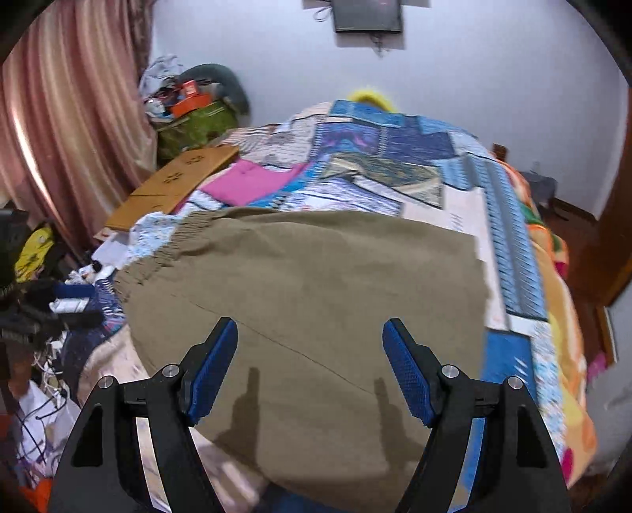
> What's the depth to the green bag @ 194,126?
128.7 cm, roughly.
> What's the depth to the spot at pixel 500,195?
36.1 cm, roughly.
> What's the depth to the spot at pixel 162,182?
73.3 cm, roughly.
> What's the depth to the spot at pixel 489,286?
25.7 cm, roughly.
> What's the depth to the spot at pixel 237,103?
144.7 cm, roughly.
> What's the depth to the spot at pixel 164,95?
133.0 cm, roughly.
